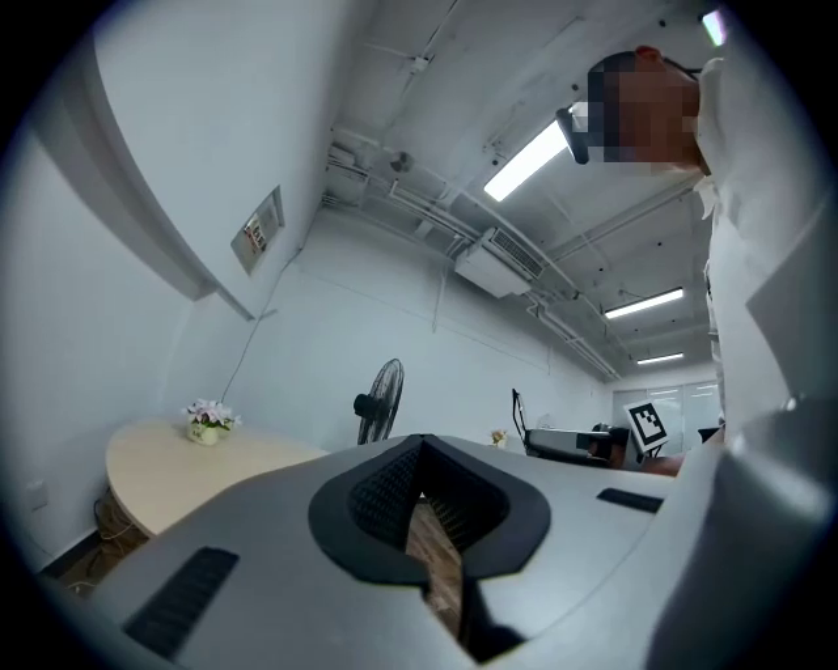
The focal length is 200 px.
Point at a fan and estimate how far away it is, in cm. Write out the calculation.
Location: (377, 398)
Endpoints: (356, 397), (398, 406)
Size in the image = √((398 - 356)² + (406 - 397)²) = 43 px
True size ≈ 31.6 cm
Distance = focal length · true size / size in the image = 200 · 31.6 / 43 = 147.0 cm
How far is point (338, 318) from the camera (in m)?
1.966
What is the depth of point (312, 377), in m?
1.737
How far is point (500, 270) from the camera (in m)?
2.352
